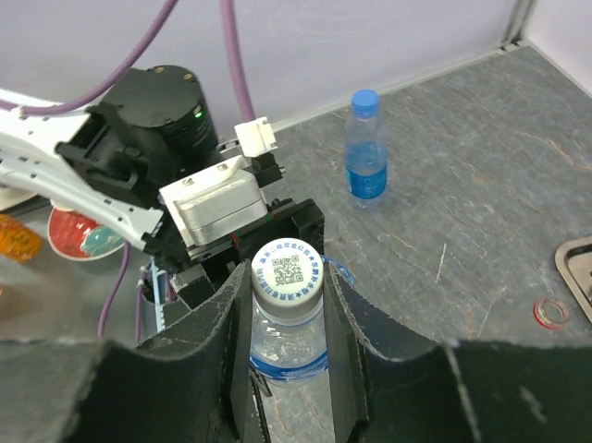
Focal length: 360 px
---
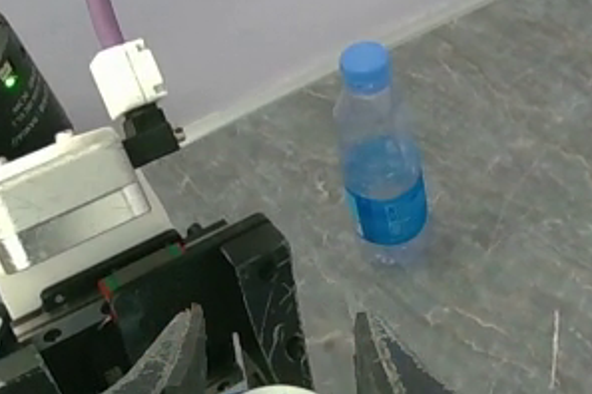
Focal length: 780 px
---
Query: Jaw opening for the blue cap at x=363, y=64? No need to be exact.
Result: around 34 mm
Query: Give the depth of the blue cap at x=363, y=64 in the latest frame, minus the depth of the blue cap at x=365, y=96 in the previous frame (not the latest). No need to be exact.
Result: 73 mm
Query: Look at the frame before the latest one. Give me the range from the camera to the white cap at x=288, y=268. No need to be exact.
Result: around 136 mm
